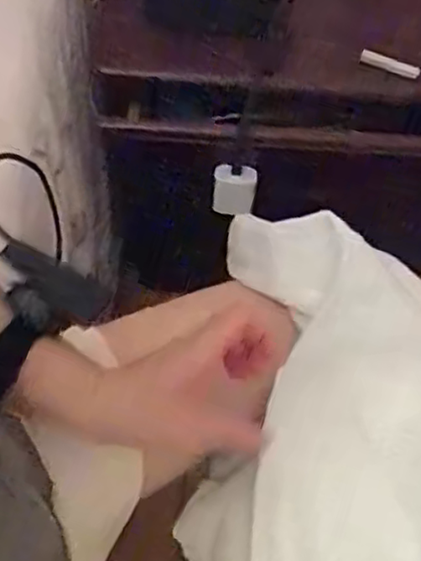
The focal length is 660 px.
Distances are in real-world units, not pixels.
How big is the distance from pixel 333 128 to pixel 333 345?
0.273 meters

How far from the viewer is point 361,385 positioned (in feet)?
1.702

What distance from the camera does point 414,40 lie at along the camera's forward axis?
2.289 ft

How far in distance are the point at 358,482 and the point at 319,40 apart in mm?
435

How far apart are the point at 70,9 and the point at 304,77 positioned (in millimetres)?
247

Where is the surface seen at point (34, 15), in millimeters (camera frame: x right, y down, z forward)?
(-177, -259, 712)

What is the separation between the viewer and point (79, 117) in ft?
2.362

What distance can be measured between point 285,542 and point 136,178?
16.34 inches

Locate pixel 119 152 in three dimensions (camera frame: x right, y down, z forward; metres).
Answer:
(-0.096, -0.130, 0.729)

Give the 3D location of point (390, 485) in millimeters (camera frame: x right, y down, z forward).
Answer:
(145, 166, 513)

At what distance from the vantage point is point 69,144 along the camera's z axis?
0.715m

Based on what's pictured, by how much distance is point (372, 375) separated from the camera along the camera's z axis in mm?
514

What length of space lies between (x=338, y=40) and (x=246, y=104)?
0.352 feet

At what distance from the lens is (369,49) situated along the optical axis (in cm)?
70.1

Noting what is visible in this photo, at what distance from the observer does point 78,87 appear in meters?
0.719

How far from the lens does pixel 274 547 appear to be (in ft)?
1.723

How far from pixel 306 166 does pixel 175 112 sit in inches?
5.71

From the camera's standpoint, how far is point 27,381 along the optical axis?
41.6cm
